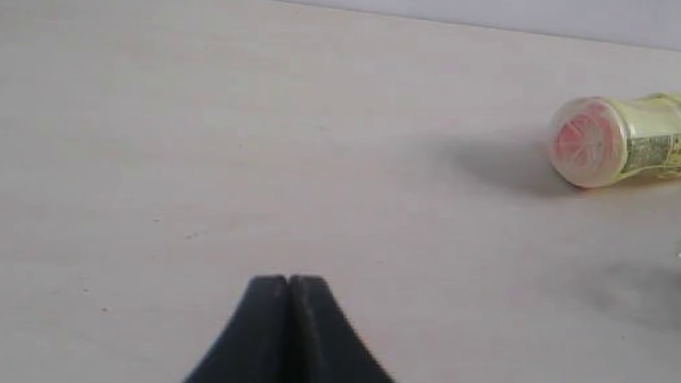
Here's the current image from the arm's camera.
1. Find a yellow bottle and give the pixel. Format: JSON
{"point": [635, 139]}
